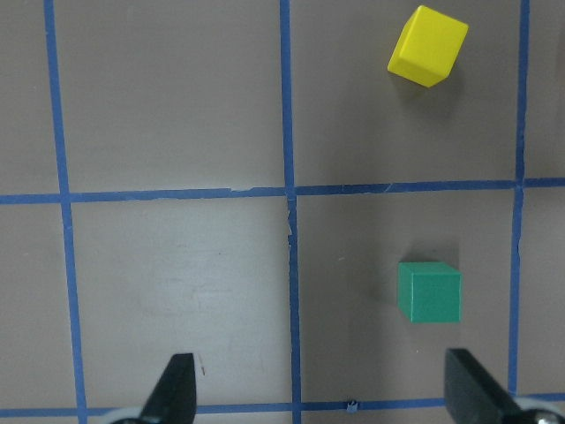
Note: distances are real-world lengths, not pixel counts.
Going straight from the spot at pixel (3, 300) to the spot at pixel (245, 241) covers 27.6 cm.
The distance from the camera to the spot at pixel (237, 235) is 43.9 cm.
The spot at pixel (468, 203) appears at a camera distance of 43.5 cm.
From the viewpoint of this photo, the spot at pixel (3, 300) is 44.6 cm away.
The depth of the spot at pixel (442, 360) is 45.2 cm.
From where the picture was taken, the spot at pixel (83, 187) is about 43.4 cm away.
